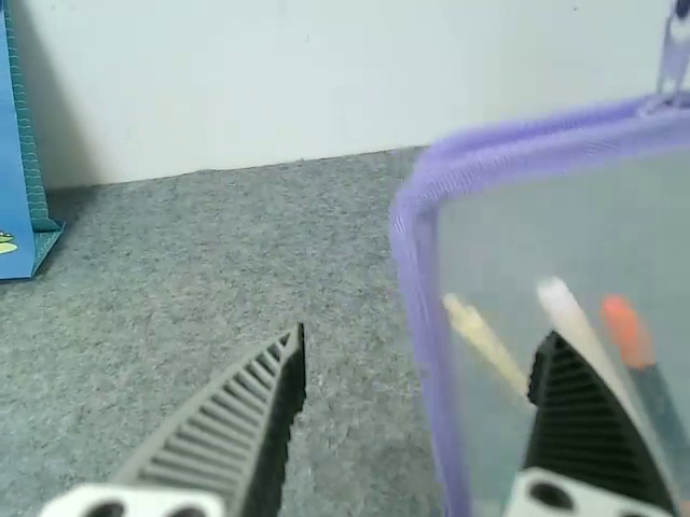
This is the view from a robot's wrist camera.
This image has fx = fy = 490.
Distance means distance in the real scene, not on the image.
Kindly provide the distance between the point at [284, 424] and the point at [271, 327].
Answer:
0.268 meters.
Where along the depth axis is the point at [93, 182], counting from the camera?
Answer:
0.534 meters.
Could you check which is nearer to the camera, the point at [405, 74] or the point at [284, 424]?
Answer:
The point at [284, 424].
Estimate depth: the point at [187, 196].
Answer:
0.508 meters.
Check: the point at [306, 78] nearer than 1.1 meters to camera? Answer yes or no.
Answer:
Yes.
How much greater is the camera distance to the point at [345, 95] than to the point at [271, 327]?
Answer:
0.144 meters.
